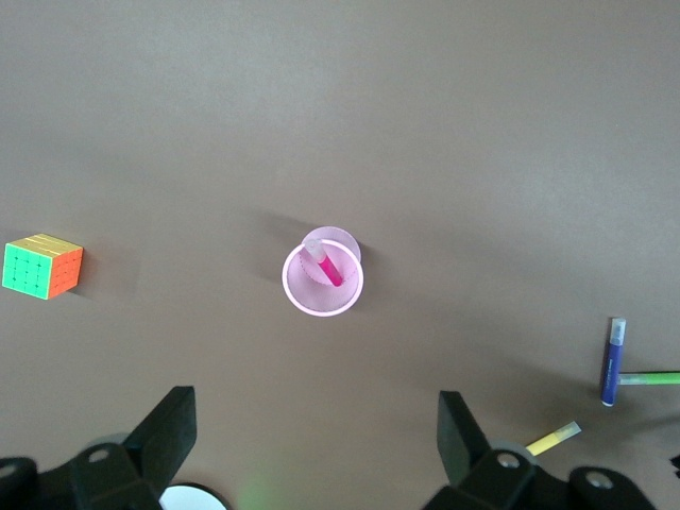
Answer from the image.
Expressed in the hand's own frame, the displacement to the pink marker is 0.022 metres to the left, 0.054 metres up and 0.275 metres forward.
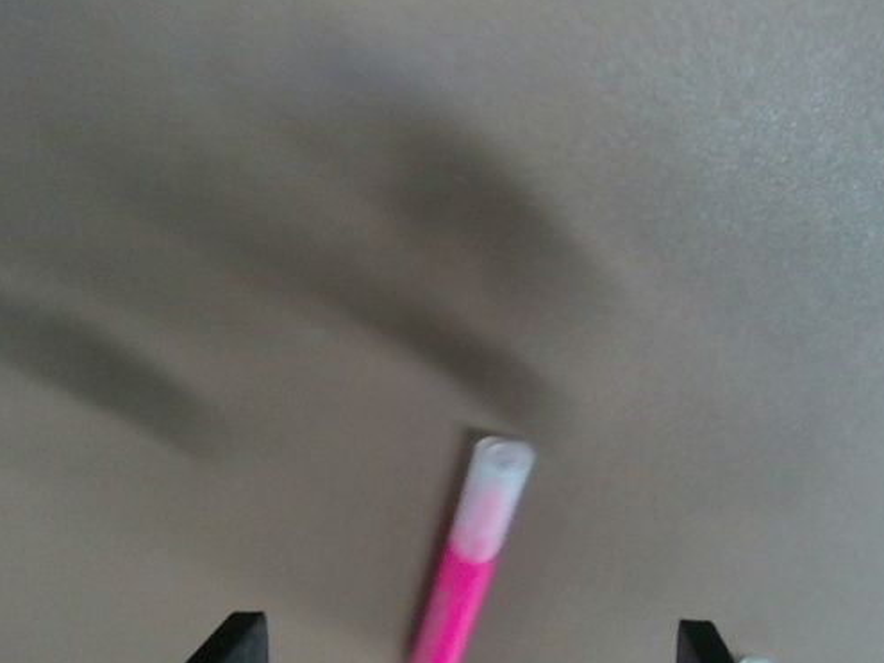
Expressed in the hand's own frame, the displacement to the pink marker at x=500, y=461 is 0.006 metres to the right, 0.043 metres up and 0.027 metres forward.
